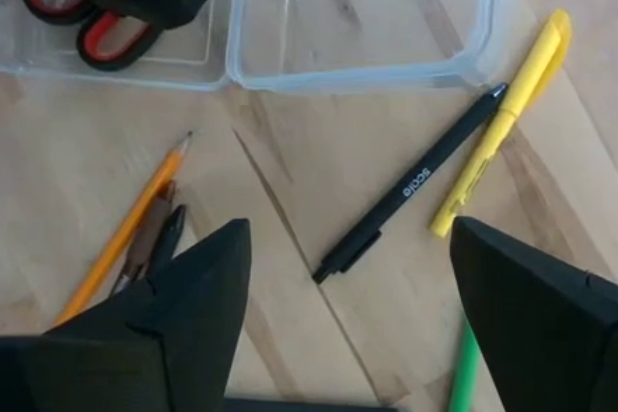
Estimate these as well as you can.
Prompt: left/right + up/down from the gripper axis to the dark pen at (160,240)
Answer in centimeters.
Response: left by 9.2 cm, down by 6.3 cm

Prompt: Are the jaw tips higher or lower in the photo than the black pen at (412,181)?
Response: lower

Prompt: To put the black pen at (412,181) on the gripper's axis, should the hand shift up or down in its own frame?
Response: down

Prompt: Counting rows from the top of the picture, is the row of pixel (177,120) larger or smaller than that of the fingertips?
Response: smaller

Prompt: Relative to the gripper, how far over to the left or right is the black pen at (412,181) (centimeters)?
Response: right by 3.9 cm

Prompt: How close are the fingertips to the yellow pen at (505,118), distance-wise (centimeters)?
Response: 16.6 cm

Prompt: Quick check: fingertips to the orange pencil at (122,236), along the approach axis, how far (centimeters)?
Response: 11.2 cm

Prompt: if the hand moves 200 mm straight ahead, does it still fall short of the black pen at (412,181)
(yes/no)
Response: no

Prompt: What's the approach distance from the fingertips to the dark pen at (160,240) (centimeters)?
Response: 11.2 cm

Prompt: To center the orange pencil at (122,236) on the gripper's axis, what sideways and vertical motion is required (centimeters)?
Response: left by 11.2 cm, down by 6.1 cm

